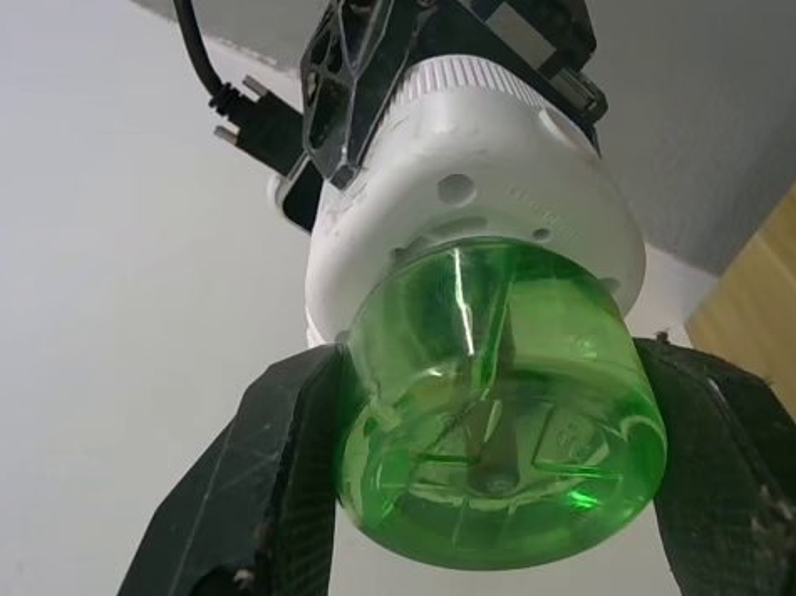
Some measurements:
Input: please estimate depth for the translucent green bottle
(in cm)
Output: About 8.3cm.
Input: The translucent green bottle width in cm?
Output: Close to 3.8cm.
